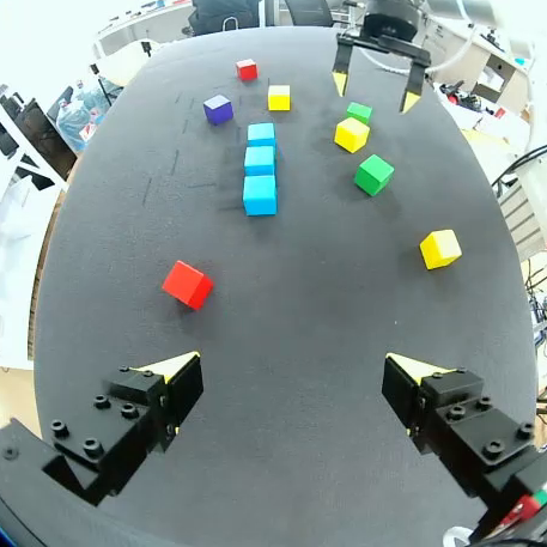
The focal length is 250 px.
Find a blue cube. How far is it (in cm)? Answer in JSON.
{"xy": [260, 193], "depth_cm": 23.3}
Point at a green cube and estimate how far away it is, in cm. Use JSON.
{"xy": [374, 172], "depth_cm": 24.6}
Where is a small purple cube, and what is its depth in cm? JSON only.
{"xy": [217, 107], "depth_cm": 28.4}
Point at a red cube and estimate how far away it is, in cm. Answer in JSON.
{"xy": [188, 284], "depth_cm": 20.2}
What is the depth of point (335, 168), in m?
0.28
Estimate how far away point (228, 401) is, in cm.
19.5
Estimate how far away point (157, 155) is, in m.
0.29
